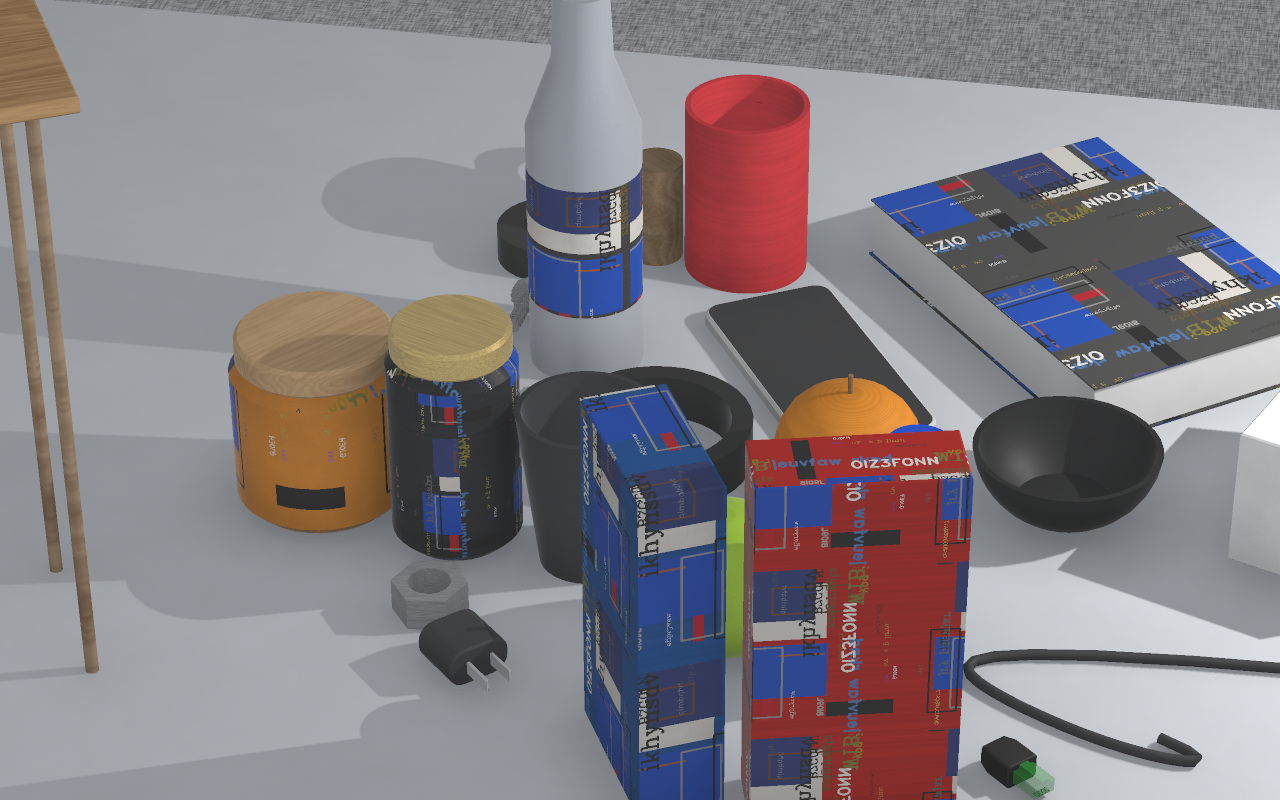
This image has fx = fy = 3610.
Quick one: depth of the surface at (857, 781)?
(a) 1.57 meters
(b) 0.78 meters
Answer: a
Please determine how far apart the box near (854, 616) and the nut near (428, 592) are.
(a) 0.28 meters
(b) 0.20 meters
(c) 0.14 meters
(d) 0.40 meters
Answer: a
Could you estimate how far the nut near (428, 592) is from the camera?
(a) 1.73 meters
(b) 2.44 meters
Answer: a
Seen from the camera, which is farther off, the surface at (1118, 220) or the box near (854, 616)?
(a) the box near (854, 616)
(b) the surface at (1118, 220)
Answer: b
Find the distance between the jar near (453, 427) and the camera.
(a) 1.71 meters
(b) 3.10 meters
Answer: a
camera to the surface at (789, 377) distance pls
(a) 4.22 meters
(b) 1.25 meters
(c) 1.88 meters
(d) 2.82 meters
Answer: c
